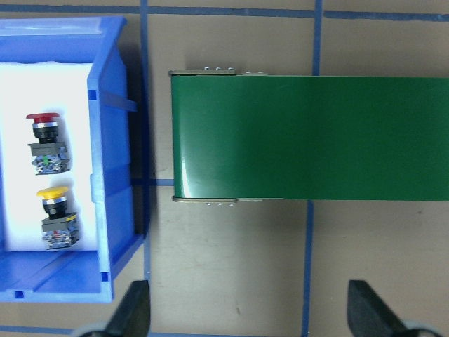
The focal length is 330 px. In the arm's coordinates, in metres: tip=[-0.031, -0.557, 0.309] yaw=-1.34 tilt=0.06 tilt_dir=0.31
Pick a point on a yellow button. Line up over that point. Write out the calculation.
Yellow button: pixel (53, 192)
Going straight down, the gripper lands at: (237, 197)
Error right in the picture ≈ -0.237 m
Error up in the picture ≈ 0.019 m
Picture right, in the arm's axes = (cos(yaw), sin(yaw)) = (cos(-1.34), sin(-1.34)) = (0.229, -0.973)
Picture up, in the arm's axes = (-sin(yaw), cos(yaw)) = (0.973, 0.229)
Move = error right * picture right + error up * picture up = -0.237 * (0.229, -0.973) + 0.019 * (0.973, 0.229) = (-0.036, 0.235) m
New position = tip + move = (-0.031, -0.557) + (-0.036, 0.235) = (-0.067, -0.322) m
Distance to move = sqrt((-0.036)^2 + 0.235^2) = 0.238 m
Lined up to begin with (within 0.02 m)? 0.238 >= 0.02, so no
